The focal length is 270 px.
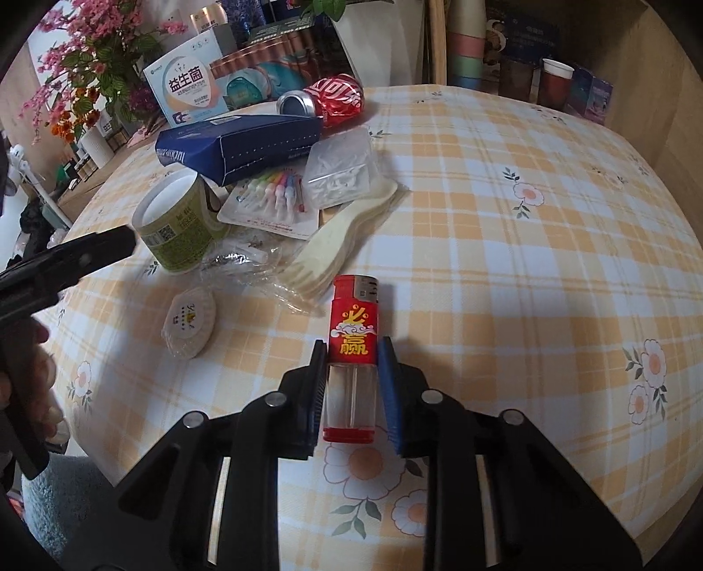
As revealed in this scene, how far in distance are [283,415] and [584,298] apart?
0.615 ft

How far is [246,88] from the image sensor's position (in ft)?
1.328

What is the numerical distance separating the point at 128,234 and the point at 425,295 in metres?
0.183

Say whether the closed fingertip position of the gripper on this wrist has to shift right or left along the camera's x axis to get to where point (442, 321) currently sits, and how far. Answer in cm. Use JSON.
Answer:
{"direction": "right", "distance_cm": 4.8}

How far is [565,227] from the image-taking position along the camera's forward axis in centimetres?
16.4

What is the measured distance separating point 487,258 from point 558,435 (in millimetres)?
118

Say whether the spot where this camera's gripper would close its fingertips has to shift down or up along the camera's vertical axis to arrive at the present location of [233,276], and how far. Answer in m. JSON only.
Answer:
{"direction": "up", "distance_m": 0.040}

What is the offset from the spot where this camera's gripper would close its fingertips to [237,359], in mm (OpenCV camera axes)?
(-69, 10, 16)

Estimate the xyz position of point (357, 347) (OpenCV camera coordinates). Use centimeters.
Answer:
(0.3, 3.0, 12.0)

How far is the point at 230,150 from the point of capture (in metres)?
0.168

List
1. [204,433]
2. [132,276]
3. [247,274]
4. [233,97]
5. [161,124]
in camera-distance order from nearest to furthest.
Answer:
[204,433], [247,274], [132,276], [233,97], [161,124]

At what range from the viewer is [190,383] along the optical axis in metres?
0.140

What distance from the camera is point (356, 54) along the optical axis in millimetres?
347

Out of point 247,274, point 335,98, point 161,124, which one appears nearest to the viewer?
point 247,274

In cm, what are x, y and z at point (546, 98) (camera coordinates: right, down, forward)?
(37.0, -34.9, 32.2)

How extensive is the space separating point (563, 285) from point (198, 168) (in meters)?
0.274

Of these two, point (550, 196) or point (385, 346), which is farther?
point (550, 196)

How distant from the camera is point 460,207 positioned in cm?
18.7

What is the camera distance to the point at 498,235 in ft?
0.551

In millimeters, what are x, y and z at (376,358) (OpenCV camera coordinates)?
(11, 35, 119)

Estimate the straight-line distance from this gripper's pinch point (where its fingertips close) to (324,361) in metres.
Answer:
0.023

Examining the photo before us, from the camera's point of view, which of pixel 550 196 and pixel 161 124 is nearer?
pixel 550 196

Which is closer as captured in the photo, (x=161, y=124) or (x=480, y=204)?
(x=480, y=204)

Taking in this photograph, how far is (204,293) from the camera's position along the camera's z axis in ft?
0.530

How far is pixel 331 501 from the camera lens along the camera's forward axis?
98 mm

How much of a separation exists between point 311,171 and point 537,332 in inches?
7.75

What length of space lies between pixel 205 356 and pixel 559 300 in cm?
22.7
